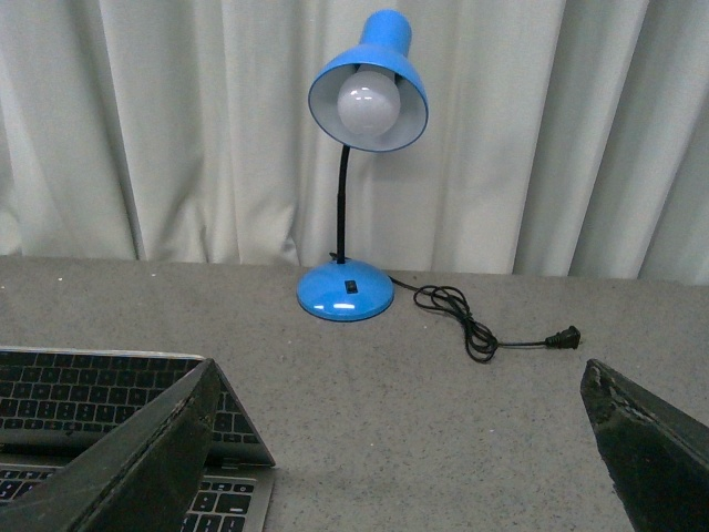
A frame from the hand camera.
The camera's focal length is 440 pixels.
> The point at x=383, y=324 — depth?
58.8 centimetres
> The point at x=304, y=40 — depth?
56.4 centimetres
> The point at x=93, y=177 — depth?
65.6 centimetres
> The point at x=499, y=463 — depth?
40.4 centimetres
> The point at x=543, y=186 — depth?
65.2 centimetres
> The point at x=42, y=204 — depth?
67.1 centimetres
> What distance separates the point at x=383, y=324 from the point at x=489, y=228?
23.0 centimetres
